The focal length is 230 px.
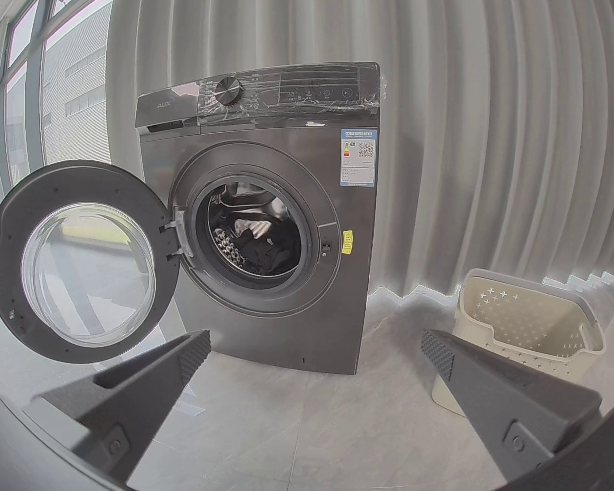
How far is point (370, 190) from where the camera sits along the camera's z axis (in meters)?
0.427

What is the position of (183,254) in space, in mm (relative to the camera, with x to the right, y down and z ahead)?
(-345, 31, 602)

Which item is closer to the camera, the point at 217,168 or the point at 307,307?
the point at 217,168

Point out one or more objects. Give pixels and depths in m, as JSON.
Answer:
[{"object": "clothes", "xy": [259, 242], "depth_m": 0.757}]

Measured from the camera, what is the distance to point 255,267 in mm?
703

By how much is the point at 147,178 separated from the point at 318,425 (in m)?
0.802

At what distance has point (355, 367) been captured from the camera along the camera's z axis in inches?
25.80

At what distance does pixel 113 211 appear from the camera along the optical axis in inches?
15.66

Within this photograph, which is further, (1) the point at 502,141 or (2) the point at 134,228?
(1) the point at 502,141

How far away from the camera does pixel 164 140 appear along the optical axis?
18.20 inches

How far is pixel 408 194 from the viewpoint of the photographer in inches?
33.23

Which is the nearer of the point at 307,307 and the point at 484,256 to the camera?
the point at 307,307

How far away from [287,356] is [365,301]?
0.323 meters

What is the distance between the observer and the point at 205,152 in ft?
1.508

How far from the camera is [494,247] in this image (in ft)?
2.762

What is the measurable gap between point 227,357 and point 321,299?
45.8cm

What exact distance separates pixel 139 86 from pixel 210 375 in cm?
121.3

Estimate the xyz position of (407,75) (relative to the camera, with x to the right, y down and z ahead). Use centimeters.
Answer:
(36.9, -61.9, 65.9)
